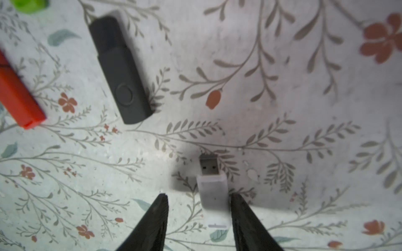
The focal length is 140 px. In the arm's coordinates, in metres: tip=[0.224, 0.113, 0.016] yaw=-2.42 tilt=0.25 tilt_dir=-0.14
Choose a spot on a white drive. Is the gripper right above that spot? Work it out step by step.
White drive: pixel (214, 199)
Spot straight below the gripper: (201, 196)
Offset right in the image ~ 0.009 m
Offset up in the image ~ -0.002 m
Image right, in the arm's axes = (cos(yaw), sin(yaw)) = (cos(-2.42), sin(-2.42)) = (-0.751, -0.661)
Image up, in the arm's axes = (-sin(yaw), cos(yaw)) = (0.661, -0.751)
Move = offset right * image right + offset up * image up = 0.009 * (-0.751, -0.661) + (-0.002) * (0.661, -0.751) = (-0.008, -0.004) m
Target = tip + move = (0.224, 0.113) + (-0.008, -0.004) = (0.216, 0.109) m
Length of the move = sqrt((-0.008)**2 + (-0.004)**2) = 0.009 m
Lined up (within 0.02 m)? 0.009 < 0.02, so yes
